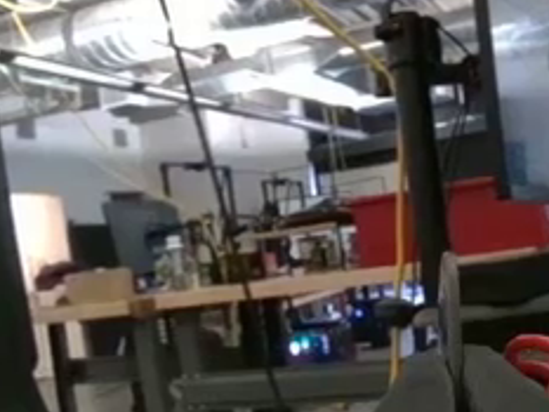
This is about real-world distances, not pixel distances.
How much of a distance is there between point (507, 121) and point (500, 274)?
0.186 m

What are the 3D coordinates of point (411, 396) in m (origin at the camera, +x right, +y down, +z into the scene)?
(0.016, 0.022, 0.085)

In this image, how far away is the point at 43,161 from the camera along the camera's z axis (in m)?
5.450

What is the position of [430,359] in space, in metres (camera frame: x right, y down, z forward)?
(0.021, 0.020, 0.099)

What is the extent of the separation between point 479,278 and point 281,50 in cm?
487.9

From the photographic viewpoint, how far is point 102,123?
5.529 metres

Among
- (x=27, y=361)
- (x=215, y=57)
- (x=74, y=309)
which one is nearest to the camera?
(x=27, y=361)

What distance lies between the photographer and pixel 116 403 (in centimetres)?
337.2

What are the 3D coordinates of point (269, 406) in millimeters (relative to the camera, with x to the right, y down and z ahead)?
(-10, 650, 2457)

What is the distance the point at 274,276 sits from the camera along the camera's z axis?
245.5 cm

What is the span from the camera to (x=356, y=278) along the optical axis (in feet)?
6.875

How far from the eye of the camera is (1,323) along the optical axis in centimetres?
179.5

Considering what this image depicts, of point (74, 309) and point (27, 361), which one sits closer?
point (27, 361)

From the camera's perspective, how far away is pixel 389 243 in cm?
210.3

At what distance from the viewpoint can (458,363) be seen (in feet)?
0.319

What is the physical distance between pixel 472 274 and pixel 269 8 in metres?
4.574

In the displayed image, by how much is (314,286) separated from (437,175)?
46.72 inches

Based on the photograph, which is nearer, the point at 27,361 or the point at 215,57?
the point at 27,361

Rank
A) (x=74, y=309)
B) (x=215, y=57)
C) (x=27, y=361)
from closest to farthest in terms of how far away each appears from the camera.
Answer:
(x=27, y=361), (x=74, y=309), (x=215, y=57)

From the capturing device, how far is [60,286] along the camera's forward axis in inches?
110.29

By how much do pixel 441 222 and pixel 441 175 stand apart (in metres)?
0.067

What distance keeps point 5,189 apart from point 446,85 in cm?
116.6
